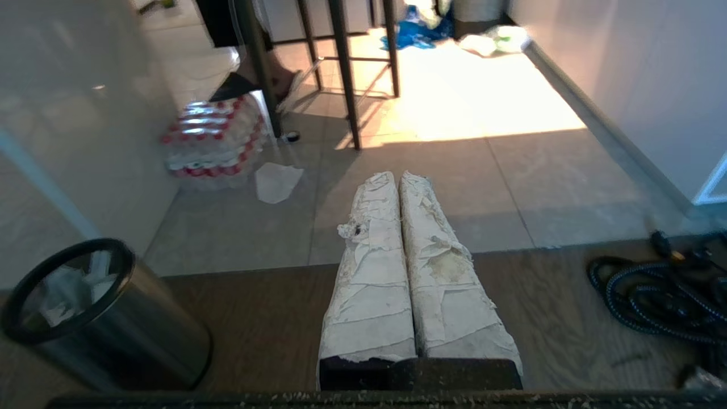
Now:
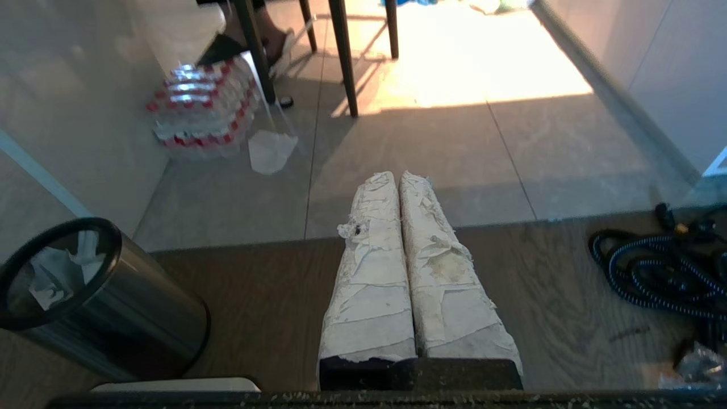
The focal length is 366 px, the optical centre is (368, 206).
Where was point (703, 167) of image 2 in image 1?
[694, 197]
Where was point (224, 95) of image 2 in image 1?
[234, 128]
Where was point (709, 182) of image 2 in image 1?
[701, 211]
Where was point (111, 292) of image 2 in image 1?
[120, 310]
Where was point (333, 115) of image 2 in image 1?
[337, 148]
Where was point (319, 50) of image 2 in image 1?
[324, 89]
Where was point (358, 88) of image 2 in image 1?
[361, 124]
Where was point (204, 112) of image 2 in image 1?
[215, 144]
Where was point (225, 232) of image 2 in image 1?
[230, 258]
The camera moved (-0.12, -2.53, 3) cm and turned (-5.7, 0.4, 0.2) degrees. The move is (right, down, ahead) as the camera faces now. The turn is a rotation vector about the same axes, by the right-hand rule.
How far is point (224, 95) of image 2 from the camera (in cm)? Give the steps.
In image 1: (234, 128)
Lens distortion: small
Corrected for the turn = (234, 128) rotated by (5.7, -0.4, -0.2) degrees = (227, 89)
Parallax in y = 89 - 95 = -6 px, too small to triangulate
Depth by eye ~ 115.3 cm
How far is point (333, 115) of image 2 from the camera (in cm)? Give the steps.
In image 1: (337, 148)
Lens distortion: small
Corrected for the turn = (337, 148) rotated by (5.7, -0.4, -0.2) degrees = (333, 110)
Parallax in y = 110 - 115 = -5 px, too small to triangulate
Depth by eye ~ 132.8 cm
